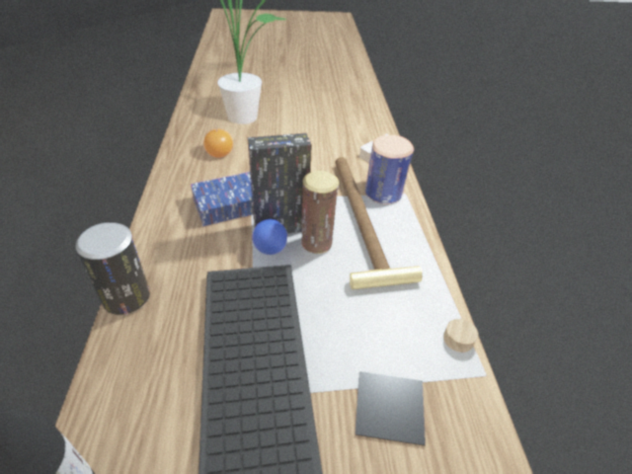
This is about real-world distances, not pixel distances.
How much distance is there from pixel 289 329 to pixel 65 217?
4.950ft

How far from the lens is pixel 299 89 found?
1.178 meters

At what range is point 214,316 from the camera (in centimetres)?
59.6

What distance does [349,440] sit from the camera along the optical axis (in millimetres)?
499

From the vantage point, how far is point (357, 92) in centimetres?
118.1

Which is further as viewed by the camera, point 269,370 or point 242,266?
point 242,266

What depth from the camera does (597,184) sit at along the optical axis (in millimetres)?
2072

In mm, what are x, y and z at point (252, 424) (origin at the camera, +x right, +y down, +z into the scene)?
(-72, 212, 490)

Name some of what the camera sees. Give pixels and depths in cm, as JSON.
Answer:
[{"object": "ball", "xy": [270, 237], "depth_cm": 67.2}, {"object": "can", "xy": [114, 268], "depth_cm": 54.7}, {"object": "hammer", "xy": [371, 242], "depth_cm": 70.8}]

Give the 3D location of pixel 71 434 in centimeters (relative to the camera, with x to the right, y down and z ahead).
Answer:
(-27.7, 22.4, 49.0)

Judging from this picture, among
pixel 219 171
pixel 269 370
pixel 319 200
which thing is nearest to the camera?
pixel 269 370

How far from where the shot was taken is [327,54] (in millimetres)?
1372

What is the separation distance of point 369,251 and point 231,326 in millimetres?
252

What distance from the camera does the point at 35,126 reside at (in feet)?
7.300

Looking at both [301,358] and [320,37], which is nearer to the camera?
[301,358]

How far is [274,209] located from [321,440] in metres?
0.356

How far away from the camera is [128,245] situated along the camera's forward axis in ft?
1.811

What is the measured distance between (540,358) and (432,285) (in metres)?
0.901
